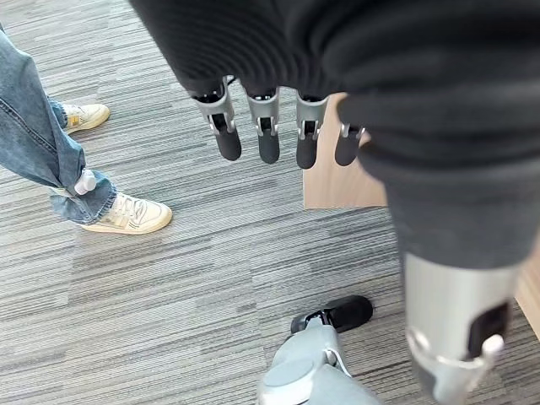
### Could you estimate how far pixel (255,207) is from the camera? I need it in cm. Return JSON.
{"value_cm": 69.6}

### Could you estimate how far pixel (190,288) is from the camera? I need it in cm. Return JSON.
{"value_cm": 61.9}

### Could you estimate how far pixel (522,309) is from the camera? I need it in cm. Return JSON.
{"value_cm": 53.7}

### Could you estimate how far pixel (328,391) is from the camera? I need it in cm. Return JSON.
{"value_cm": 23.0}

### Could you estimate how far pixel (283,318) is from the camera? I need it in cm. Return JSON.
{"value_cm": 57.5}

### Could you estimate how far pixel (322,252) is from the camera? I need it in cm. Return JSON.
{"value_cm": 62.6}

